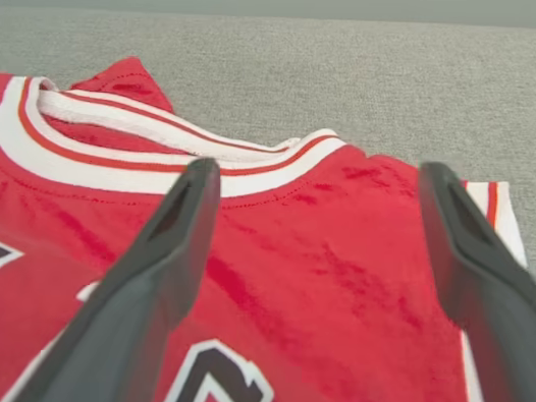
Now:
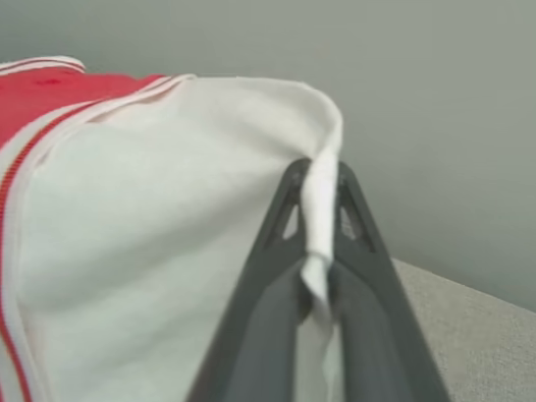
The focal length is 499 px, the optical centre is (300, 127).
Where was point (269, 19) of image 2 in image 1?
out of view
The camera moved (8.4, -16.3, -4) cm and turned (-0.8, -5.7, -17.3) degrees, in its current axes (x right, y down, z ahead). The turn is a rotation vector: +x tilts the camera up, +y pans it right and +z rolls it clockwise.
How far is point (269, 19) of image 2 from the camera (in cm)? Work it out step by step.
Match in image 1: out of view, so can't triangulate
Depth by eye: about 52.0 cm
